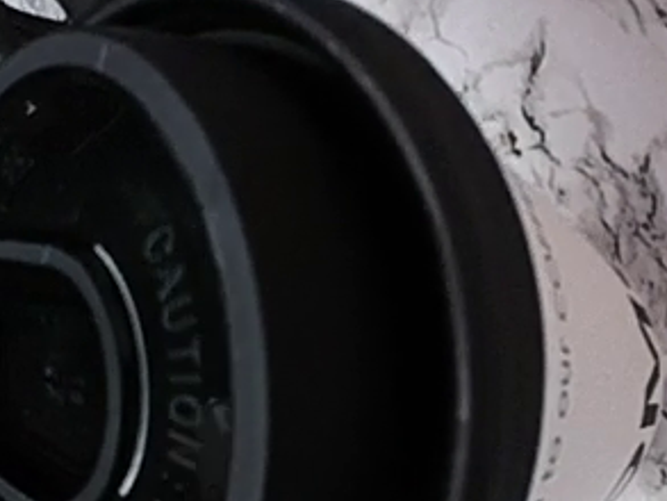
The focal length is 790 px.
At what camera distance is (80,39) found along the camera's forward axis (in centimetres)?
6.9

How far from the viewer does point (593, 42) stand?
0.574ft

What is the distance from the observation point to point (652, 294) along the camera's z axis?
0.521ft

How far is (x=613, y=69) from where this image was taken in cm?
17.1

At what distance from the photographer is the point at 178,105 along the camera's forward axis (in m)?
0.063

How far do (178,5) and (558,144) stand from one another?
0.119 m

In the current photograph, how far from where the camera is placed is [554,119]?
17.9cm

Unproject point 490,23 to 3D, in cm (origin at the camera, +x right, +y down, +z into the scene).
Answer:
(4.1, -5.7, 19.3)

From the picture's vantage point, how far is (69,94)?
74 mm

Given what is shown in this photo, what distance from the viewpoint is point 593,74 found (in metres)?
0.174

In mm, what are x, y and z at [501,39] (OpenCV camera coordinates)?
(43, -53, 190)

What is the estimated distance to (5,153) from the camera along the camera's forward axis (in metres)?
0.083

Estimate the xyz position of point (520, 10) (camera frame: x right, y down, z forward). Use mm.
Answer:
(48, -60, 188)
